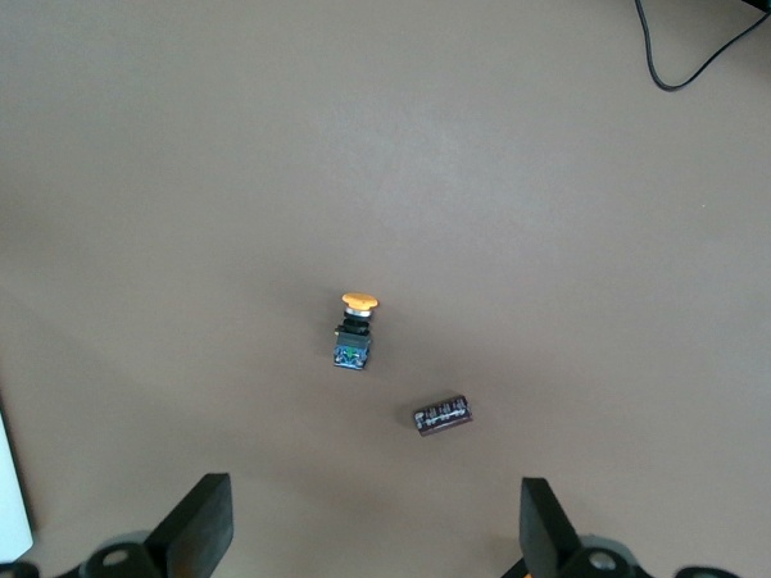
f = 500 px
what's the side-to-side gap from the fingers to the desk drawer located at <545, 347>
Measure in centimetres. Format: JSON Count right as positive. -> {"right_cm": null}
Find the orange-capped button. Give the pixel, then the depth in centimetres. Format: JSON -> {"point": [354, 331], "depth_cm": 53.9}
